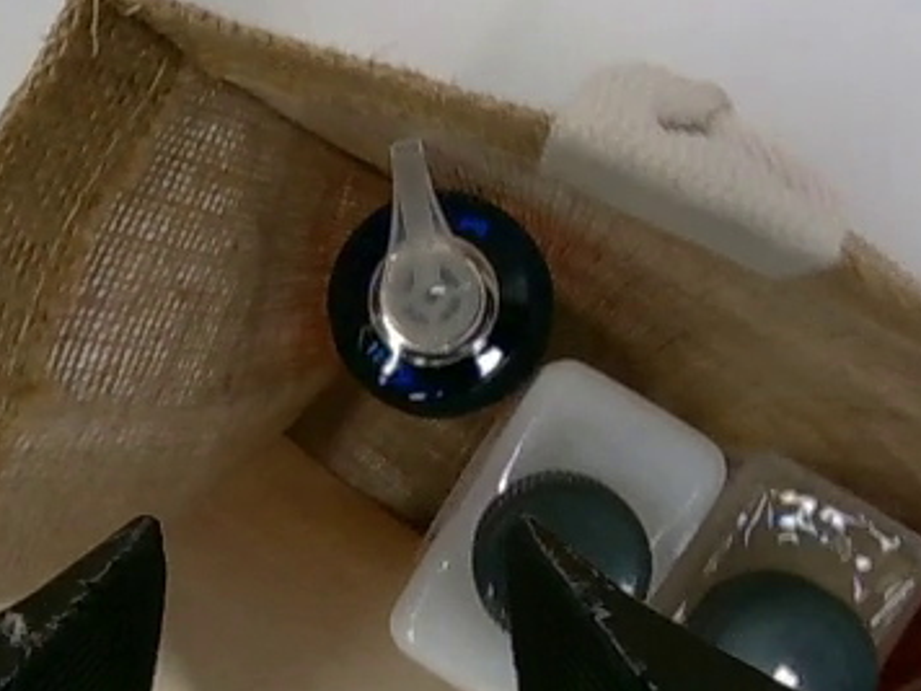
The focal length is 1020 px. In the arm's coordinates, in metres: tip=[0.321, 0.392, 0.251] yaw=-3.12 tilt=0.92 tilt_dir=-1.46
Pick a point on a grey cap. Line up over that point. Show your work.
Grey cap: at (790, 625)
Spot straight below the gripper: (410, 476)
Offset right in the picture ≈ 0.082 m
Offset up in the picture ≈ -0.022 m
Picture right, in the arm's axes = (cos(yaw), sin(yaw)) = (cos(-3.12), sin(-3.12)) = (-1.000, -0.022)
Picture up, in the arm's axes = (-sin(yaw), cos(yaw)) = (0.022, -1.000)
Move = offset right × picture right + offset up × picture up = 0.082 × (-1.000, -0.022) + (-0.022) × (0.022, -1.000) = (-0.082, 0.020) m
Target = tip + move = (0.321, 0.392) + (-0.082, 0.020) = (0.239, 0.412) m
Distance to move = √((-0.082)² + 0.020²) = 0.084 m
Lined up to begin with (within 0.02 m)? 0.084 ≥ 0.02, so no
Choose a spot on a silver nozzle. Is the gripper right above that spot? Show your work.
Silver nozzle: at (435, 296)
Spot straight below the gripper: (410, 476)
Offset right in the picture ≈ 0.013 m
Offset up in the picture ≈ 0.044 m
Picture right, in the arm's axes = (cos(yaw), sin(yaw)) = (cos(-3.12), sin(-3.12)) = (-1.000, -0.022)
Picture up, in the arm's axes = (-sin(yaw), cos(yaw)) = (0.022, -1.000)
Move = offset right × picture right + offset up × picture up = 0.013 × (-1.000, -0.022) + 0.044 × (0.022, -1.000) = (-0.012, -0.044) m
Target = tip + move = (0.321, 0.392) + (-0.012, -0.044) = (0.309, 0.348) m
Distance to move = √((-0.012)² + (-0.044)²) = 0.046 m
Lined up (within 0.02 m)? 0.046 ≥ 0.02, so no
